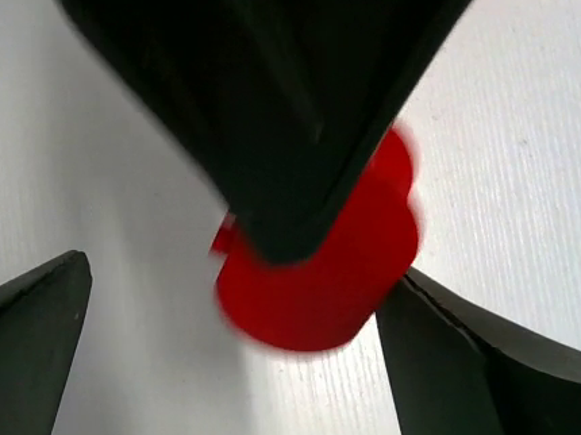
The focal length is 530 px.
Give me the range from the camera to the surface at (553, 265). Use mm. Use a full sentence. The z-distance from the camera to the surface at (553, 265) is 304 millimeters.
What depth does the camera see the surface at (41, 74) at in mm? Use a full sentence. The camera is separated from the surface at (41, 74) by 269 millimeters.
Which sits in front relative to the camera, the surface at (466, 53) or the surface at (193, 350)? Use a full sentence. Between the surface at (466, 53) and the surface at (193, 350), the lens is nearest to the surface at (193, 350).
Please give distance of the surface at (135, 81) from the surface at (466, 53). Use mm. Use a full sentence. A straight line from the surface at (135, 81) to the surface at (466, 53) would be 268 millimeters long.
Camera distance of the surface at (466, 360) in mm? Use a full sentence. From the viewpoint of this photo, the surface at (466, 360) is 89 millimeters away.
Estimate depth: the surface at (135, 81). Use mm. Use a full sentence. The surface at (135, 81) is at a depth of 83 millimeters.
